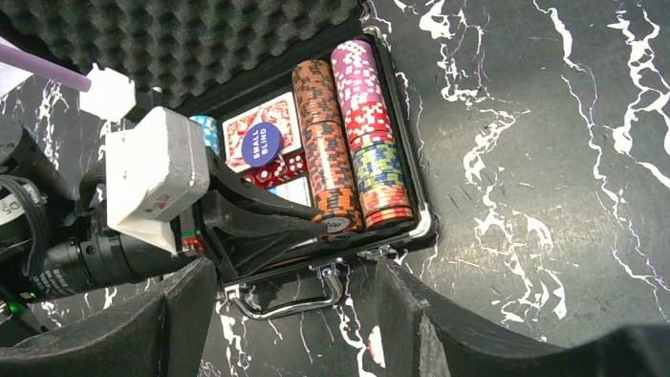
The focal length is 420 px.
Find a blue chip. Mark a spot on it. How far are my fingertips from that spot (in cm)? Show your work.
Where the fingertips would meet: pixel (292, 268), depth ≈ 14.9 cm
Blue chip: pixel (264, 138), depth ≈ 41.6 cm
Forward = object depth − fingertip depth = 41.6 − 14.9 = 26.7 cm
Right of the fingertips ≈ -4.2 cm
Down from the fingertips ≈ -9.9 cm
Total distance = √(forward² + right² + down²) = √(26.7² + (-4.2)² + (-9.9)²) = 28.8 cm
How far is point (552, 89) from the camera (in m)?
0.336
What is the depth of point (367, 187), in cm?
34.4
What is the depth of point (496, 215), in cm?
33.8
